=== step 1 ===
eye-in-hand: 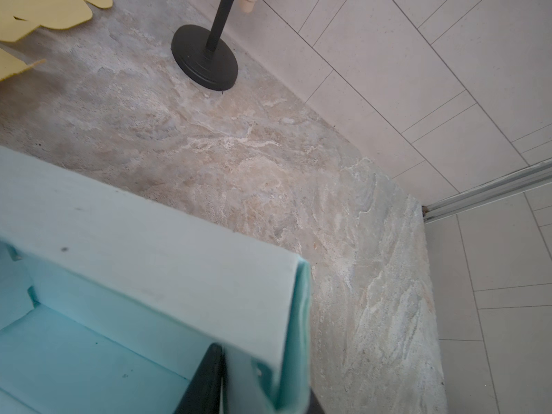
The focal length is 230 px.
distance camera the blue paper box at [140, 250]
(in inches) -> 3.0
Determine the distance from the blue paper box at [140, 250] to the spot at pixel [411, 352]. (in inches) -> 20.3
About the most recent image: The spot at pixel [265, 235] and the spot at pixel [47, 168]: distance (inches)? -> 10.6
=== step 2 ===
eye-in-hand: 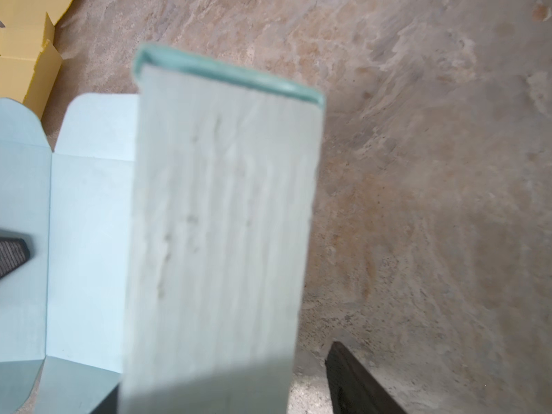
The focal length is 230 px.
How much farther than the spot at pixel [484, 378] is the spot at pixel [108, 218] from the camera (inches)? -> 0.8
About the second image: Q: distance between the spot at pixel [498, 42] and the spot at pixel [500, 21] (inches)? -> 0.5
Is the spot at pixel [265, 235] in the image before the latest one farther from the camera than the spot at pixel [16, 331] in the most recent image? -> Yes
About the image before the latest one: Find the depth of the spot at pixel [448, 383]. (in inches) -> 19.7
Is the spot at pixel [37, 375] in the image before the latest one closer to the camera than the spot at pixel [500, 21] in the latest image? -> Yes
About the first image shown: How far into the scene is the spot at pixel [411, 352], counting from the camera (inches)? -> 17.3
